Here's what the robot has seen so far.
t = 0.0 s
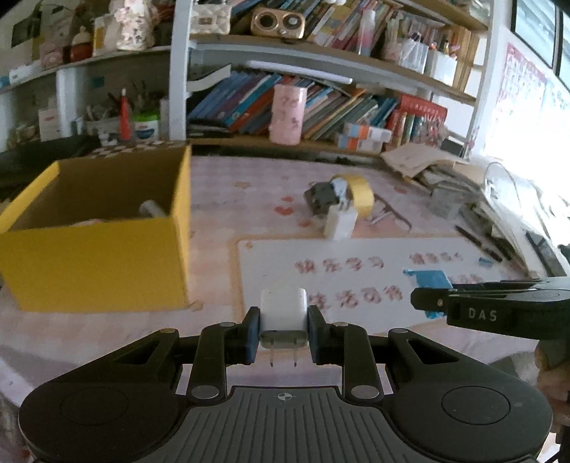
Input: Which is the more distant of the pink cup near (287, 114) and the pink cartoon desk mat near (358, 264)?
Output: The pink cup.
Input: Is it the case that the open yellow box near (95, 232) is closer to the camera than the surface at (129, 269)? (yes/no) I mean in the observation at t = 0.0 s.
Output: Yes.
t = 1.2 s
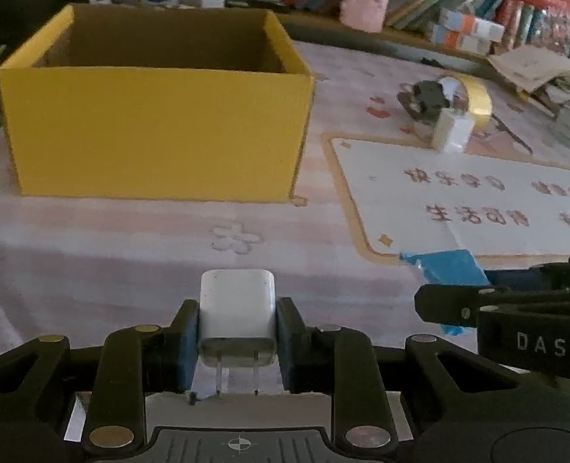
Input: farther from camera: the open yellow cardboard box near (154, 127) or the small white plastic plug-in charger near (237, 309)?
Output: The open yellow cardboard box.
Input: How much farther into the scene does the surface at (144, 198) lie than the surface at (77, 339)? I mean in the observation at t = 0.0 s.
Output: 6.9 in.
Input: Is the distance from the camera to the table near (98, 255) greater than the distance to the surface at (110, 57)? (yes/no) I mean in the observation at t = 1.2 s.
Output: No.
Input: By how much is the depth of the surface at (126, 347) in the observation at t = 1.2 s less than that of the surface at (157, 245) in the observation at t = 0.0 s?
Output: 4.9 in.
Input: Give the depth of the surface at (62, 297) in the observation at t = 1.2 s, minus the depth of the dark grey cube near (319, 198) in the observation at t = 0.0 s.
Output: -5.4 in.
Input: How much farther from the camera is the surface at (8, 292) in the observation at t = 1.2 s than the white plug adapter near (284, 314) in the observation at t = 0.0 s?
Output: 7.0 in.
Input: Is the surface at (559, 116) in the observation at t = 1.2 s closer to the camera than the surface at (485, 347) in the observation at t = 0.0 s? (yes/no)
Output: No.
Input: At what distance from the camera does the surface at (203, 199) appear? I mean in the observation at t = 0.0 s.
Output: 18.2 in.
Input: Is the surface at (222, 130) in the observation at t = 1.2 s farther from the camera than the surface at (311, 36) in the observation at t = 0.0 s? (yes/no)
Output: No.
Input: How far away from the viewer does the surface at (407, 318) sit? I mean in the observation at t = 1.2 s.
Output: 13.2 in.
